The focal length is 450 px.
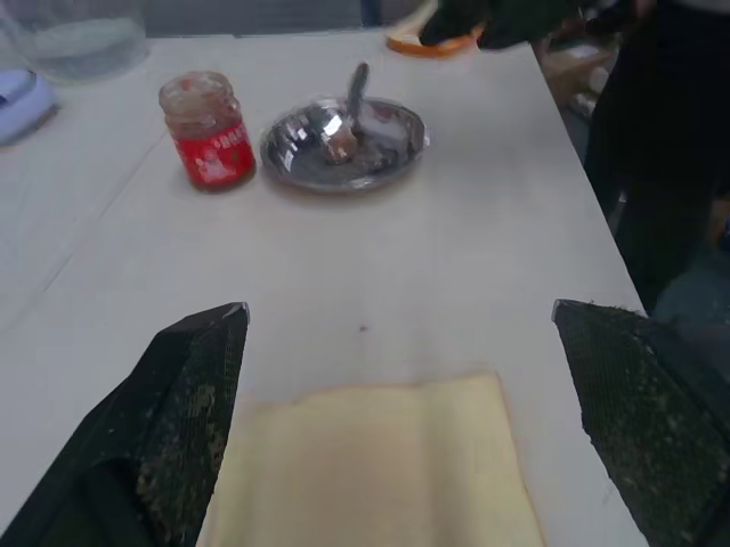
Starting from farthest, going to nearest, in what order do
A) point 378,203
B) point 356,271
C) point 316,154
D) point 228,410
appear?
point 316,154
point 378,203
point 356,271
point 228,410

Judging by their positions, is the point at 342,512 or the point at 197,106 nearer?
the point at 342,512

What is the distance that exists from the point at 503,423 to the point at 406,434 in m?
0.046

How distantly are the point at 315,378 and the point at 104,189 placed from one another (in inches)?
11.17

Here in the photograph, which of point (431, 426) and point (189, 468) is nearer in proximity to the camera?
point (189, 468)

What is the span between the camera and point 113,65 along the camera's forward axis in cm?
57.6

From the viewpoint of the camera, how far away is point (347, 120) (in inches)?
16.04

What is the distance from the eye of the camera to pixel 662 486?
0.219 ft

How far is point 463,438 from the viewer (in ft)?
0.677

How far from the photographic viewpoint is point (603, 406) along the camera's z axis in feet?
0.268

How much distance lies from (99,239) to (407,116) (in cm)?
26.8

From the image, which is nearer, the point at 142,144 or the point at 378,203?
the point at 378,203

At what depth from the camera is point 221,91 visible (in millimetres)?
335

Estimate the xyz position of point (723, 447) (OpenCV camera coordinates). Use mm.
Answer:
(46, 22, 56)

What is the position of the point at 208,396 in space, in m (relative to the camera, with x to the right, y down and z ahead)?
(-0.026, 0.020, 0.075)

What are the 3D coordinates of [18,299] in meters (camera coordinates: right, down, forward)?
(-0.237, 0.015, 0.307)

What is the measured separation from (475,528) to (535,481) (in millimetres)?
38

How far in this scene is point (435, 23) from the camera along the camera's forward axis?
0.291 metres

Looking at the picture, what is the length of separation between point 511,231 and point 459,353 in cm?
11.2

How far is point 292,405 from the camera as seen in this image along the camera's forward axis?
22.5cm

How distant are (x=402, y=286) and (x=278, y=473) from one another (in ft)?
0.440

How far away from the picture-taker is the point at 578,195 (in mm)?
339

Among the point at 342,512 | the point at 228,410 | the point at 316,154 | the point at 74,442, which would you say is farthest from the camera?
the point at 316,154
